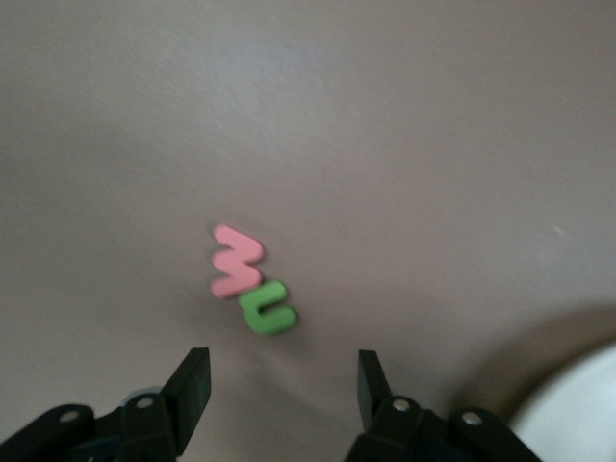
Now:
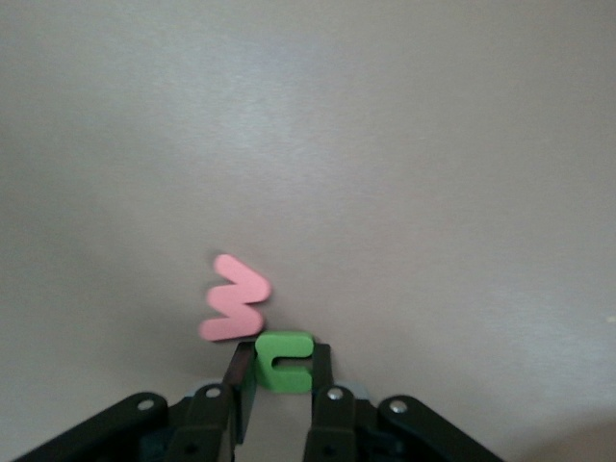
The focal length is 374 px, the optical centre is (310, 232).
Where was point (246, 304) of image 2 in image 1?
[245, 264]
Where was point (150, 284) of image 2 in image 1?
[164, 258]
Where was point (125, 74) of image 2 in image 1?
[110, 83]
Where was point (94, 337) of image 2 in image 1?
[128, 307]
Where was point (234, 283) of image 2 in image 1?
[232, 248]
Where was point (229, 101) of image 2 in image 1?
[202, 92]
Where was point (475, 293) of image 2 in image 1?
[439, 226]
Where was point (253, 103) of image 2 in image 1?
[223, 90]
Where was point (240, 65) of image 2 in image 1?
[206, 58]
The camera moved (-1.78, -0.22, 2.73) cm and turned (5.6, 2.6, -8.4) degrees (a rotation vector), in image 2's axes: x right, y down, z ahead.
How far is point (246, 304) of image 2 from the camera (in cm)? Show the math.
Same point in image 1: (245, 264)
Lens distortion: small
With the camera's turn undone = (245, 264) rotated by (-5.6, -2.6, 8.4) degrees = (220, 290)
Parallax in x = 220 - 246 = -26 px
Pixels from centre = 220 - 310 = -90 px
Depth = (focal length * move right - pixels from centre * move ahead) / parallax = (374 * (-1.78) - (-90) * 2.73) / (-26) = (-665.72 - (-245.7)) / (-26) = -420.02 / (-26) = 16.2 cm
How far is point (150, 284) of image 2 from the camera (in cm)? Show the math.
Same point in image 1: (164, 258)
Lens distortion: small
With the camera's turn undone = (164, 258) rotated by (-5.6, -2.6, 8.4) degrees = (138, 272)
Parallax in x = 138 - 150 = -12 px
Pixels from centre = 138 - 310 = -172 px
Depth = (focal length * move right - pixels from centre * move ahead) / parallax = (374 * (-1.78) - (-172) * 2.73) / (-12) = (-665.72 - (-469.56)) / (-12) = -196.16 / (-12) = 16.3 cm
